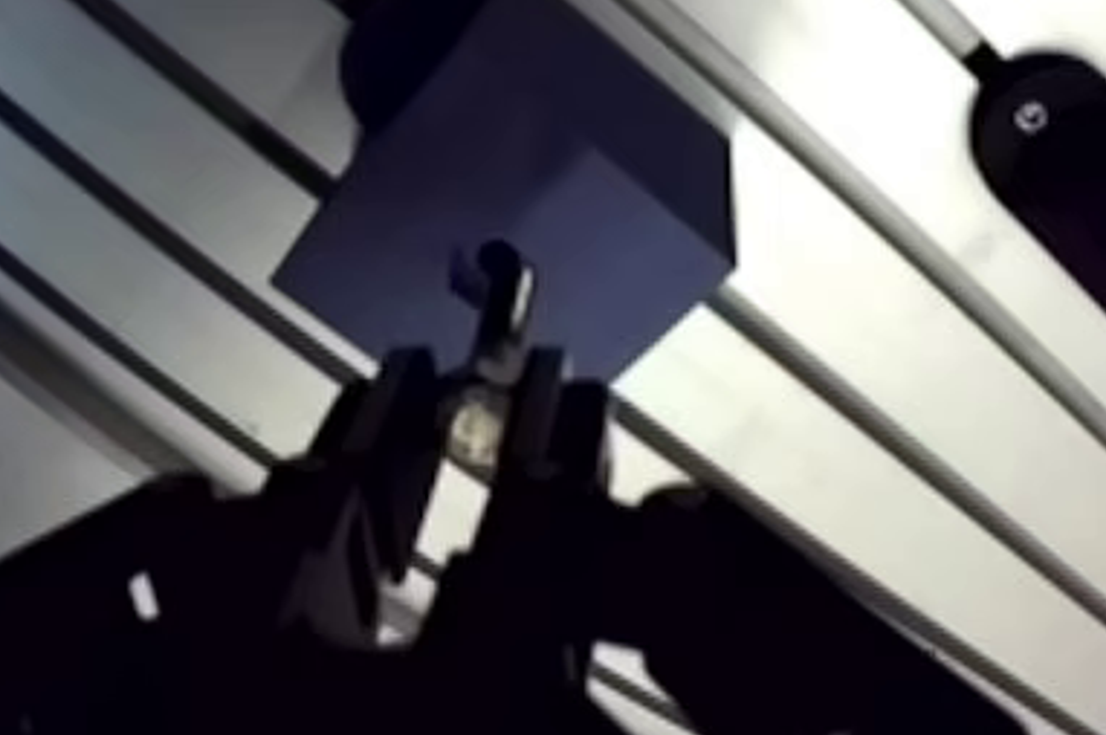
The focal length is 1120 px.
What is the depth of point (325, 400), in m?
0.340
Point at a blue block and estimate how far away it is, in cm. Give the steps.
Location: (537, 151)
Opposite edges: (367, 136), (735, 249)
Apparent size = sqrt((735 - 367)^2 + (249 - 136)^2) = 385 px
Real size ≈ 8.0 cm
Distance = focal length * real size / apparent size = 1120 * 8.0 / 385 = 23.3 cm
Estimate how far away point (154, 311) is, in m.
0.325
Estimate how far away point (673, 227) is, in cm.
22.9
